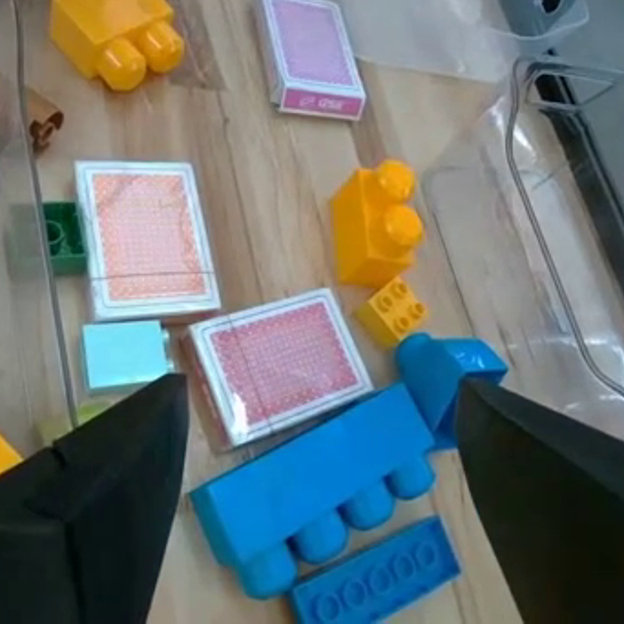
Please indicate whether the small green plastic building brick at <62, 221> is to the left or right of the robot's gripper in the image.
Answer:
left
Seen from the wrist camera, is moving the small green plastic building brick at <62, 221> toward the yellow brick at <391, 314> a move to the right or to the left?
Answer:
right
